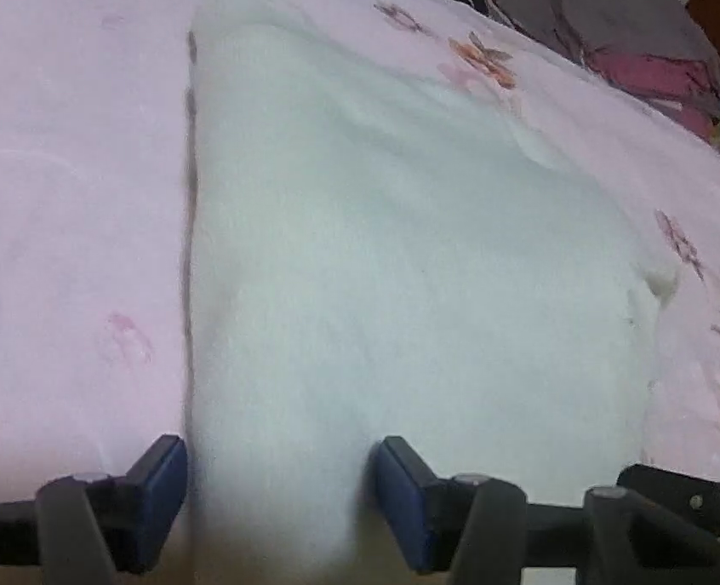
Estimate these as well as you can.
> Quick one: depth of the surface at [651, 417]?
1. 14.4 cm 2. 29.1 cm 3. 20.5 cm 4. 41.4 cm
2.
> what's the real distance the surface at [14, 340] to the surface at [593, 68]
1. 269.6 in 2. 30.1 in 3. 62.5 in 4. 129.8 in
3.
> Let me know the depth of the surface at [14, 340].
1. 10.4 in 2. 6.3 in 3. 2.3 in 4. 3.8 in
2.
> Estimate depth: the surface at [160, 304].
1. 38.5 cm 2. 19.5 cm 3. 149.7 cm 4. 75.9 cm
2.
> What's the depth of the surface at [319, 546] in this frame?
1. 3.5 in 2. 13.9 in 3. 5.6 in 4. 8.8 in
3.
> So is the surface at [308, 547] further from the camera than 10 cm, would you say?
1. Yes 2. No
1.
